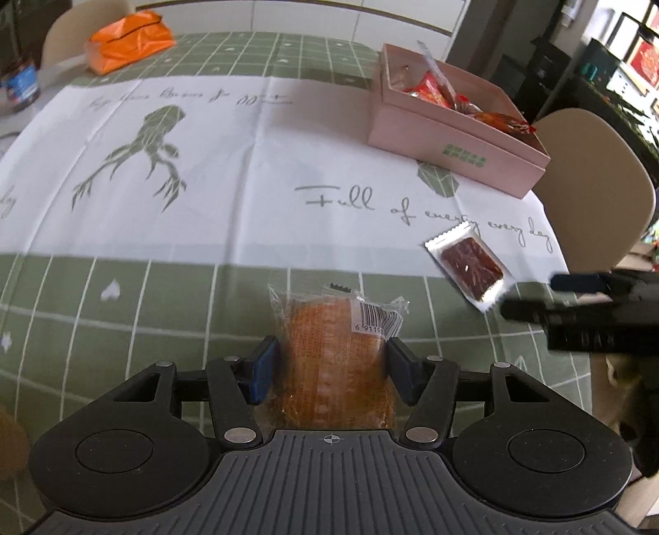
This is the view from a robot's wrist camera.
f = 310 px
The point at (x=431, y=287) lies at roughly 21.7 cm from the camera.
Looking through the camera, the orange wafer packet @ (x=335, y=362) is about 13.5 cm away.
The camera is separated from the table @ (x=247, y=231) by 21.2 cm.
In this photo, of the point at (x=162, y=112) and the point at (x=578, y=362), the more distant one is the point at (x=162, y=112).
